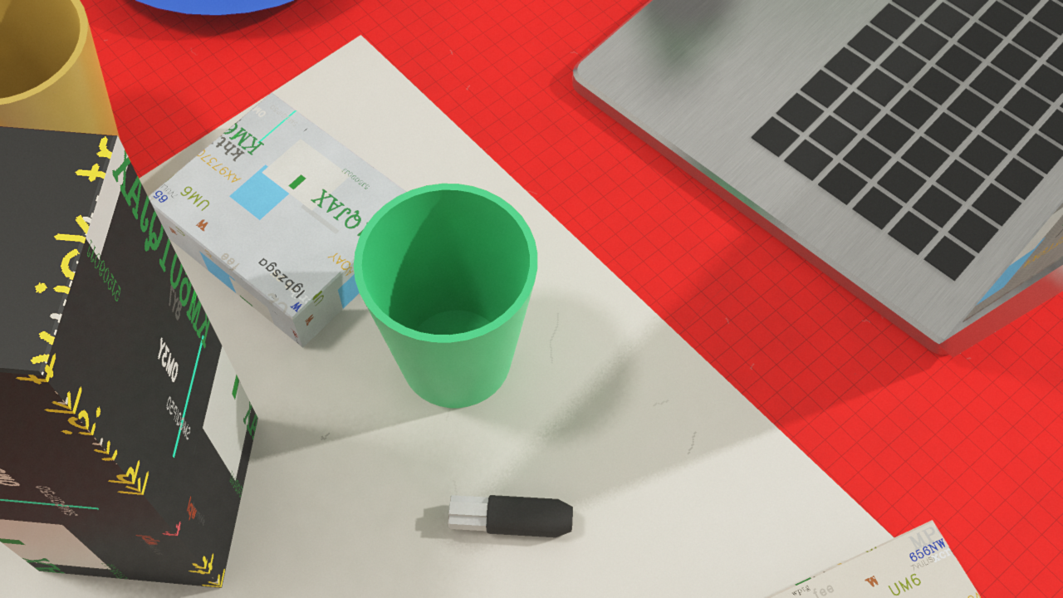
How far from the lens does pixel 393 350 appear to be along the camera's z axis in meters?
0.454

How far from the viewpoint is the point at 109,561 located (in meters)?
0.436

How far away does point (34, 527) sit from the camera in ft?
1.328

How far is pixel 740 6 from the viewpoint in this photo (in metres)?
0.585

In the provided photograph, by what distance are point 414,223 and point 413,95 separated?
5.24 inches

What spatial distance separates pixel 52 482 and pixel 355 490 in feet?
0.466

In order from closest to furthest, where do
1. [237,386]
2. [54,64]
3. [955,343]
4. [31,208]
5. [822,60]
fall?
[31,208]
[237,386]
[955,343]
[54,64]
[822,60]

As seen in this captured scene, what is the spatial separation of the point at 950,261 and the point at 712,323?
0.107m

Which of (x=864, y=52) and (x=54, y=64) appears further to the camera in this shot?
(x=864, y=52)

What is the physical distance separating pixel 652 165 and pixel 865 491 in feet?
0.581

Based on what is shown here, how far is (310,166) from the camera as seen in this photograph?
0.518m

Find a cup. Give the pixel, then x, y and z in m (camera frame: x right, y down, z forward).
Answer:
(448, 287), at (-0.035, -0.005, 0.498)

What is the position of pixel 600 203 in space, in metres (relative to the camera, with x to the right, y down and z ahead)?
(0.031, -0.044, 0.544)

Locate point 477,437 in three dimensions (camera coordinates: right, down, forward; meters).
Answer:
(-0.022, 0.057, 0.489)

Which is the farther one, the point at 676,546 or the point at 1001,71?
the point at 1001,71

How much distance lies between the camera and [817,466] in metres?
0.484

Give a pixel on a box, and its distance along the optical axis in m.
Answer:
(276,215), 0.506 m

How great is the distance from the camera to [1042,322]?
0.517 meters

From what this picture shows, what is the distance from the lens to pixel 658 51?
1.873ft
